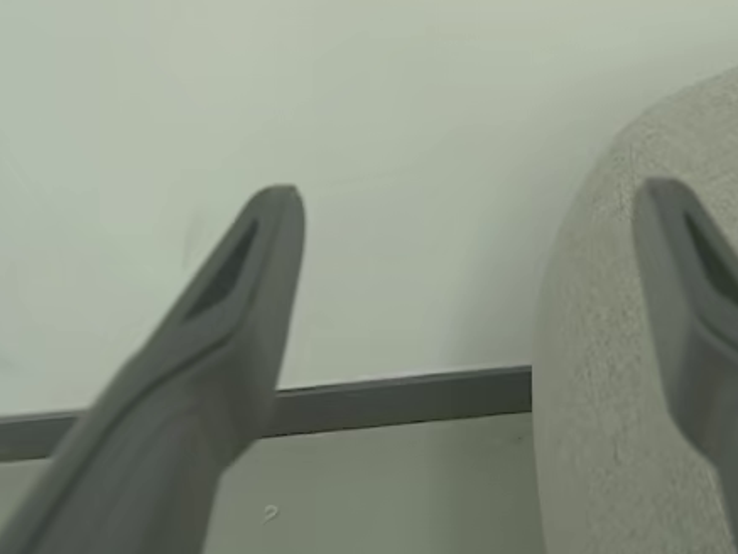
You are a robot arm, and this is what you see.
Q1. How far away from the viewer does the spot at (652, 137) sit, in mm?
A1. around 286mm

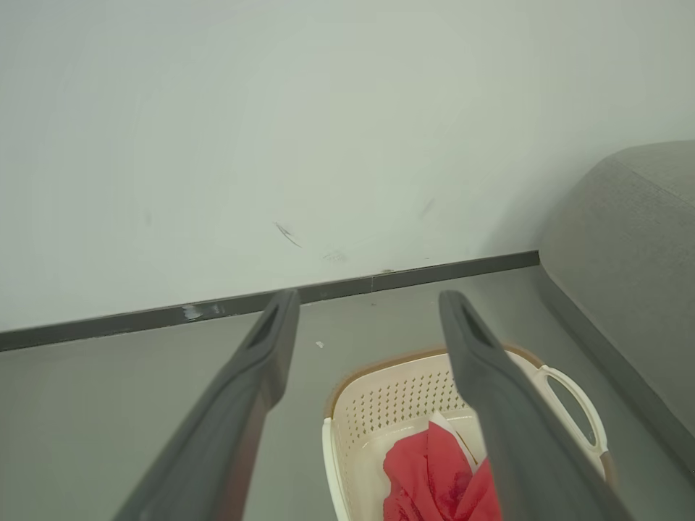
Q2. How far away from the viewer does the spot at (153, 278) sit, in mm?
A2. around 621mm

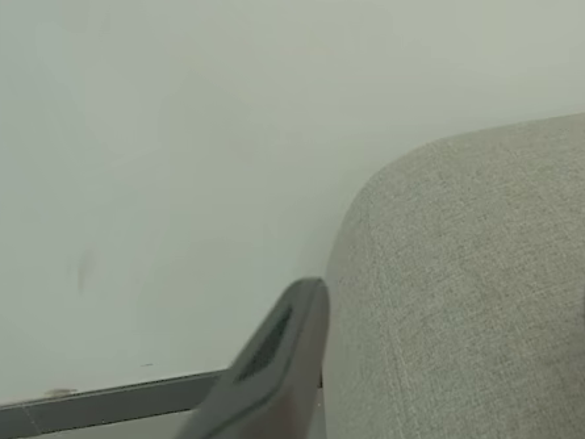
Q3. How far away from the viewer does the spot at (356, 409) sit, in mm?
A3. around 276mm

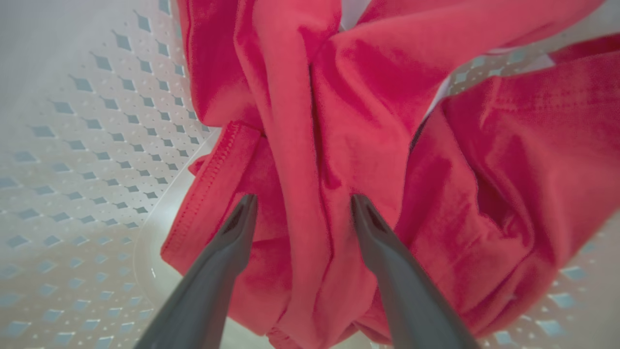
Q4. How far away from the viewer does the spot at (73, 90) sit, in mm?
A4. around 99mm

